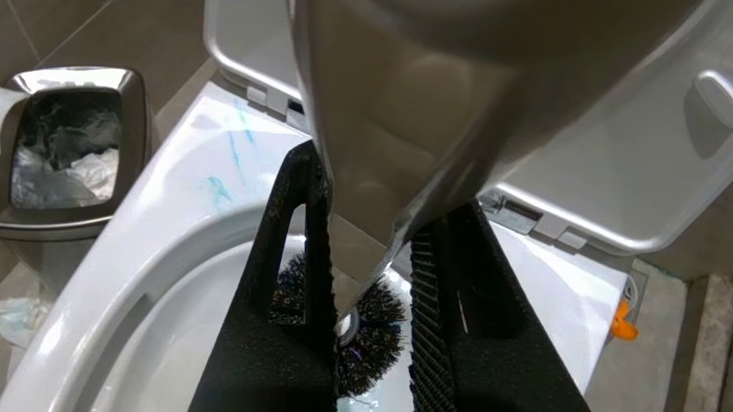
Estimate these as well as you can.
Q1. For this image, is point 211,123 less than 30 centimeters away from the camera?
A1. nope

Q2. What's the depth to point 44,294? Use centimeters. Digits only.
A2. 80.3

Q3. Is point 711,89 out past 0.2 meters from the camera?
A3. yep

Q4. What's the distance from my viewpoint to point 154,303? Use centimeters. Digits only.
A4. 47.0

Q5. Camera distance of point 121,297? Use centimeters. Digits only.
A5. 41.7

